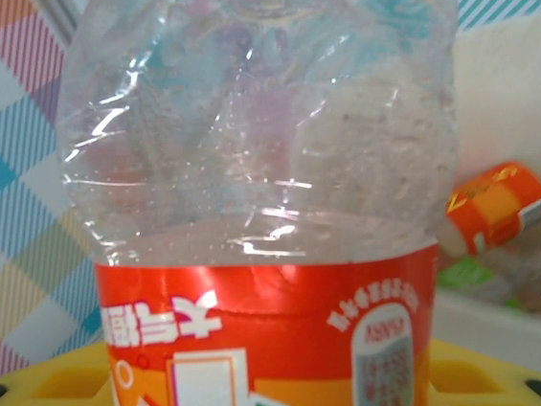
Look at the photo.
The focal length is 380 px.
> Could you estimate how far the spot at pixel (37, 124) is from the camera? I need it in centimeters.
55.1 cm
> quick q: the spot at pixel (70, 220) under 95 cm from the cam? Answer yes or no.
yes
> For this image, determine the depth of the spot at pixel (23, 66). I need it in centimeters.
52.7 cm
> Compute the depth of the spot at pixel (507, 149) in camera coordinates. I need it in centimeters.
32.4 cm
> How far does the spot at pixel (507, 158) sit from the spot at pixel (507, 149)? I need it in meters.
0.008 m
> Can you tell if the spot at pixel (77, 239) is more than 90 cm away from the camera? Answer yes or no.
no
